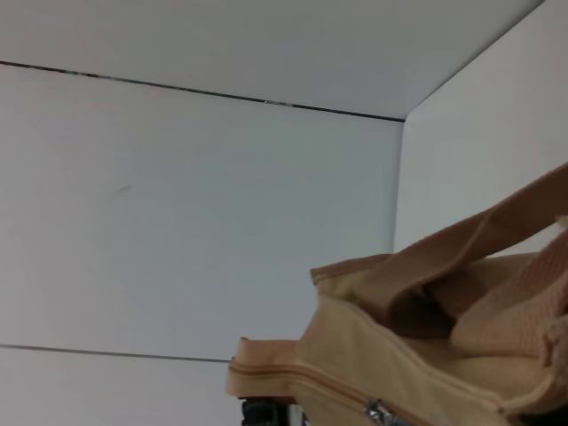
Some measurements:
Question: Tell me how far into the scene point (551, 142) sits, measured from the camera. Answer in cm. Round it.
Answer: 47 centimetres

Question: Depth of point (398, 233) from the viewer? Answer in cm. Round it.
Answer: 82 centimetres

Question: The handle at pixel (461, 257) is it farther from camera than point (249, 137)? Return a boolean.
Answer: False

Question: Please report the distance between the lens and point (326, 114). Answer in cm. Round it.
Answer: 84 centimetres

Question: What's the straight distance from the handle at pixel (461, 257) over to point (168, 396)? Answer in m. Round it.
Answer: 0.61 metres

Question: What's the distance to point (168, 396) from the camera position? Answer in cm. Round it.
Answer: 76 centimetres

